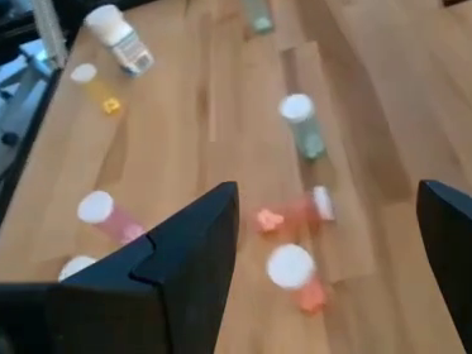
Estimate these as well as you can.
Prompt: Placing cropped thumbnails of the white cap seen at (291, 264) and the pink bottle seen at (100, 213) side by side in their original left-to-right order, which would be at the left end, the pink bottle seen at (100, 213) or the white cap seen at (291, 264)?
Response: the pink bottle

Prompt: If the white cap seen at (291, 264) is dragged toward the pink bottle seen at (100, 213), which side of the white cap seen at (291, 264) trails, right or left?
Response: right

